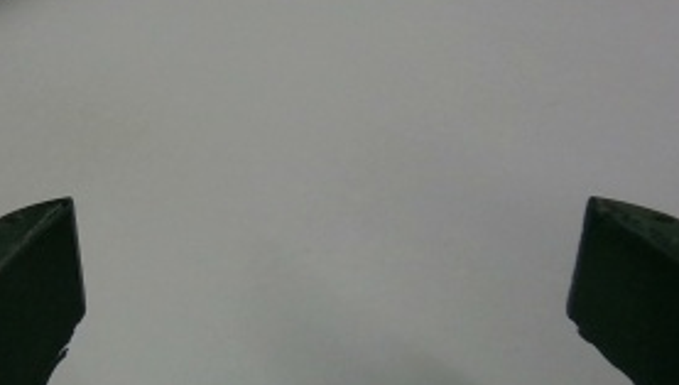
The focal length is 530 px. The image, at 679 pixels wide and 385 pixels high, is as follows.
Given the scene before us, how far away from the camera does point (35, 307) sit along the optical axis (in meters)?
0.070

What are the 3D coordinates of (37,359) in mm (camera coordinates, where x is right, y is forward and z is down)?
(-42, 70, 23)

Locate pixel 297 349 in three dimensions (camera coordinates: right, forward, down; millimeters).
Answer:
(-12, 148, 43)

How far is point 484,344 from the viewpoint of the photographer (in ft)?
0.475

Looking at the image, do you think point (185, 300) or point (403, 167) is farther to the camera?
point (403, 167)

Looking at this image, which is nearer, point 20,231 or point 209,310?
point 20,231

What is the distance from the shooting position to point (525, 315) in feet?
0.491

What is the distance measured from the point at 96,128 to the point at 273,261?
0.118 meters

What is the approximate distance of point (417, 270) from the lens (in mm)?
163

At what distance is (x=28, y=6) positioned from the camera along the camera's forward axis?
351 millimetres

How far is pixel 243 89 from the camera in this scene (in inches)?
9.43

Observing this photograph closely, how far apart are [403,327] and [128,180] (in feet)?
0.399

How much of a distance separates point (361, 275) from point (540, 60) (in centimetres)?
12.9

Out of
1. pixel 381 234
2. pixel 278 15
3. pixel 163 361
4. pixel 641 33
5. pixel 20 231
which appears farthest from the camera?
pixel 278 15

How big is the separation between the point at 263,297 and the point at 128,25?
22.1cm

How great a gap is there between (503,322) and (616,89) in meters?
0.114

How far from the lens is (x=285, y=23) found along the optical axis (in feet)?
0.909

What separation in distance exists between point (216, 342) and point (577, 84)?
0.165 meters

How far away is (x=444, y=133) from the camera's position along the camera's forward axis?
0.205 m

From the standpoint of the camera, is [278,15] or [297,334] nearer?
[297,334]

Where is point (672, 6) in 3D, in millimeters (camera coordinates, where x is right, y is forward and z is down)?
(144, 248, -81)

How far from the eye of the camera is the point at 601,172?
183mm

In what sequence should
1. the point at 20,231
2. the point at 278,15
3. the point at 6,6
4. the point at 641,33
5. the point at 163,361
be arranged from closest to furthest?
the point at 20,231, the point at 163,361, the point at 641,33, the point at 278,15, the point at 6,6
